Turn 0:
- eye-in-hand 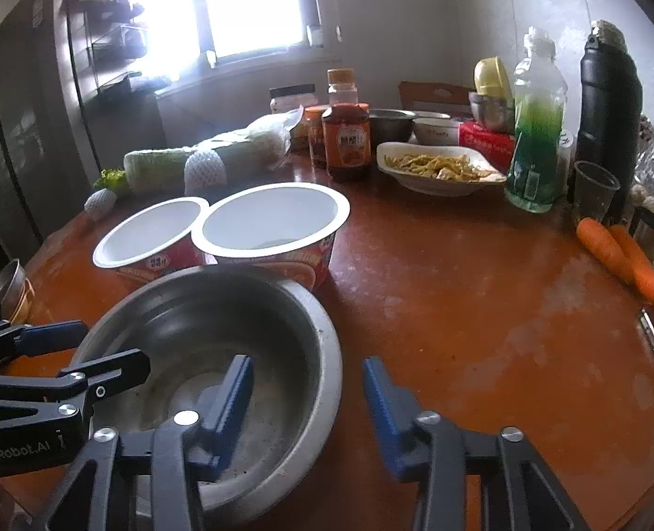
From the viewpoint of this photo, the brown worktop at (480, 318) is 0.170 m away.
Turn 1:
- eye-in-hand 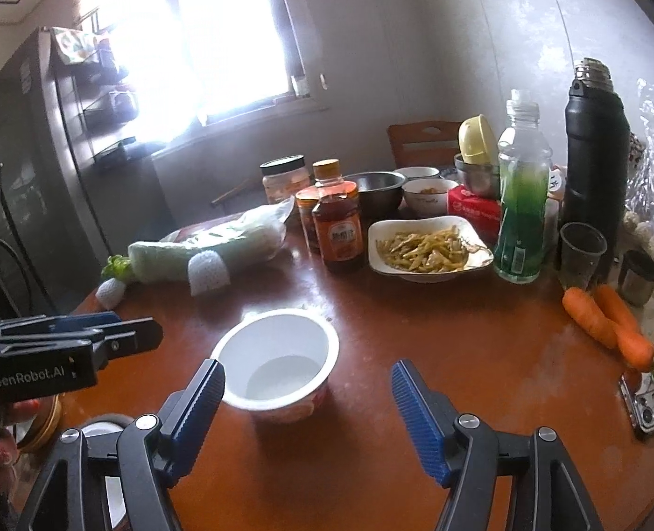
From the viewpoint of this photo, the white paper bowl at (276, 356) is 0.272 m away.
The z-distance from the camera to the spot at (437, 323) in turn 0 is 0.172 m.
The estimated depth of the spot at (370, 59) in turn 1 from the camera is 1.119 m.
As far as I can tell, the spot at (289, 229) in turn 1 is 0.579 m from the camera.
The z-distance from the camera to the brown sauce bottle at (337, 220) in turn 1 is 0.369 m.
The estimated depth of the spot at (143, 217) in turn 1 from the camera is 1.109 m.
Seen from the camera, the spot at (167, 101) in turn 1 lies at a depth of 1.187 m.
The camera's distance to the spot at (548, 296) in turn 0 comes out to 0.179 m.
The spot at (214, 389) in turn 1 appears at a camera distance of 0.098 m.
